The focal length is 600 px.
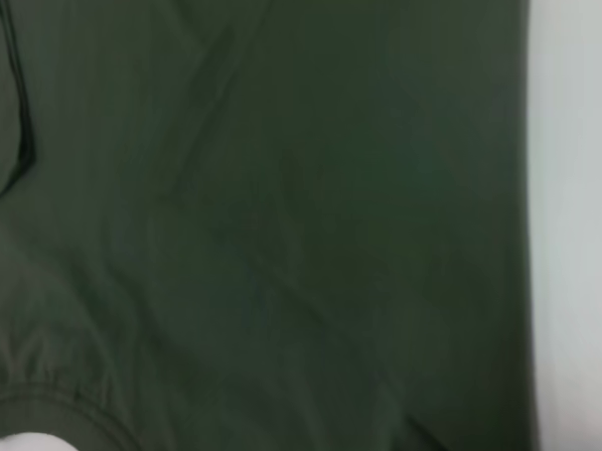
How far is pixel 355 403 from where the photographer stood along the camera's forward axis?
227 mm

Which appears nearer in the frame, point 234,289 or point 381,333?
point 381,333

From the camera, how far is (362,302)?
229mm

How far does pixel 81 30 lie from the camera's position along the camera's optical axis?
1.169 ft

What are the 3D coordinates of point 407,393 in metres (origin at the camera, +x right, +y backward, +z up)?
(0.038, -0.214, -0.060)

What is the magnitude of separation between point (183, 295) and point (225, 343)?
3.4cm

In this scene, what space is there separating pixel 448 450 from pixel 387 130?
0.116 meters

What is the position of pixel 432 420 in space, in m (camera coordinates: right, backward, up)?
(0.046, -0.209, -0.068)

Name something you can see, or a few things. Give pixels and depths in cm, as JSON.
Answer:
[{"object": "cloth", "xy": [282, 229], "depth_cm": 25.5}]

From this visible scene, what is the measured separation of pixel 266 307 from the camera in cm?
25.6

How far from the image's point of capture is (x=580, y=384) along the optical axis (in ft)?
0.600

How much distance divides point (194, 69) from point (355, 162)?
106 mm

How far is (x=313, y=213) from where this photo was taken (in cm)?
24.6

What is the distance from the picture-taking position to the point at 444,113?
0.215 meters

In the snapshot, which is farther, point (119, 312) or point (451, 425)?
point (119, 312)

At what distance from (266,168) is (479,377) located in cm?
12.2

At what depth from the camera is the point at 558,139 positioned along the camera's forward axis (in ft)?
0.631

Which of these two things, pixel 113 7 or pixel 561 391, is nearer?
pixel 561 391
